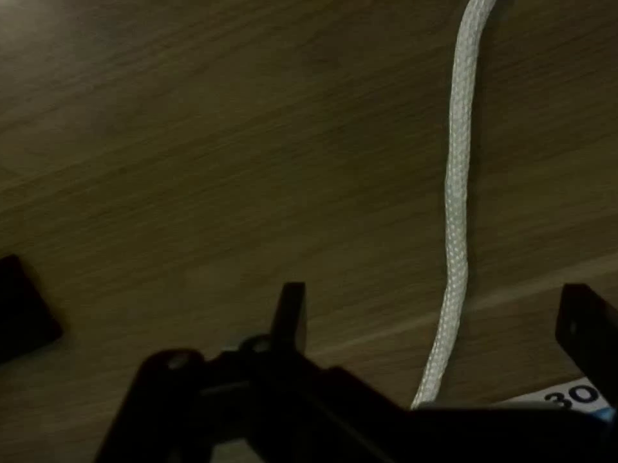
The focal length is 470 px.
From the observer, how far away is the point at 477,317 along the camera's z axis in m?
0.320

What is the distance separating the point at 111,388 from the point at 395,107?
0.931 feet

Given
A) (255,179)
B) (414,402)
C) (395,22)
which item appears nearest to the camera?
(395,22)

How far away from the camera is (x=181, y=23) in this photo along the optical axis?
0.958 ft

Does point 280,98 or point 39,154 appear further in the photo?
point 39,154

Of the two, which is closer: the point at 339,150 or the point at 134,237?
the point at 339,150

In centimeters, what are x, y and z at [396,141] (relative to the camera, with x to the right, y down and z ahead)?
(5.6, -5.7, 29.6)

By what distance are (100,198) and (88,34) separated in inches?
3.98

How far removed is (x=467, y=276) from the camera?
0.999 ft

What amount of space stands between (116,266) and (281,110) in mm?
156

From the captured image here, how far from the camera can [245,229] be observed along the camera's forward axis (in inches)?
12.58

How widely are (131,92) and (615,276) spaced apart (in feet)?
1.113

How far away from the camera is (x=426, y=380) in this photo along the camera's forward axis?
12.71 inches

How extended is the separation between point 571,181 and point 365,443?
0.911ft

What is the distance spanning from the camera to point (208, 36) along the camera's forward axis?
0.959 ft

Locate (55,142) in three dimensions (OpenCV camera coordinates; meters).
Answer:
(-0.162, -0.057, 0.317)

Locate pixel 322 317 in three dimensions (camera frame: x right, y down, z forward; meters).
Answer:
(0.010, 0.061, 0.330)

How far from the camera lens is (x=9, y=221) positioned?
13.14 inches

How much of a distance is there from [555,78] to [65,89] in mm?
304

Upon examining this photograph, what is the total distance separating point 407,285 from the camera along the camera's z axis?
0.318 meters

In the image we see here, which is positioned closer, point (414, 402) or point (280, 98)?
point (280, 98)

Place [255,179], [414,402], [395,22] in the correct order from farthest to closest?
[414,402]
[255,179]
[395,22]

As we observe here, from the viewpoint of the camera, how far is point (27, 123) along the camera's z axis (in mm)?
316
